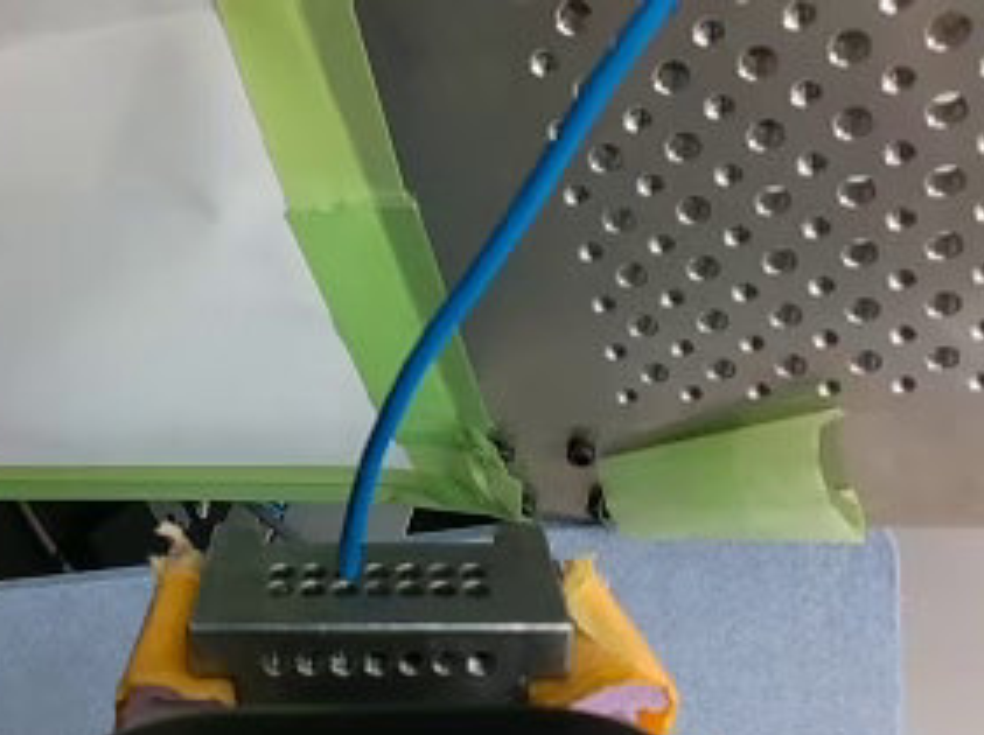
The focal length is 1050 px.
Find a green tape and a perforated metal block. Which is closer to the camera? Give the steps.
Green tape: pixel (747, 481), depth ≈ 34.6 cm
Perforated metal block: pixel (814, 236), depth ≈ 28.5 cm
Depths: 28.5 < 34.6
Closer: perforated metal block
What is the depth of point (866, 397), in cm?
32.0
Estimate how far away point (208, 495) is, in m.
0.483
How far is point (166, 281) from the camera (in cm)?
37.6
